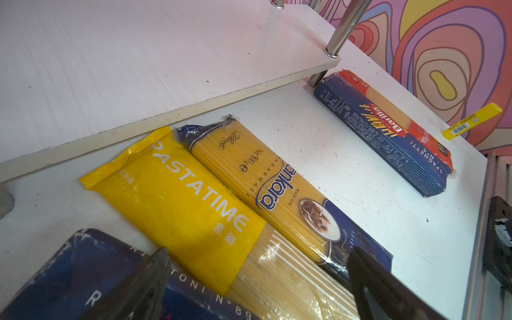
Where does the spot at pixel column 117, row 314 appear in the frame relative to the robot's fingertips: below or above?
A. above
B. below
B
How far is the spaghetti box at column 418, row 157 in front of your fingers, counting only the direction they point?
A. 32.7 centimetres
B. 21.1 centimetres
B
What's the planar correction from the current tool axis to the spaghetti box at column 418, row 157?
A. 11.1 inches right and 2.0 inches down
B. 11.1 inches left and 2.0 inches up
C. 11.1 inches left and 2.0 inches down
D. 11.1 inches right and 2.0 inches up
A
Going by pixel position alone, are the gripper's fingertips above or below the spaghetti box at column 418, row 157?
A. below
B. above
A
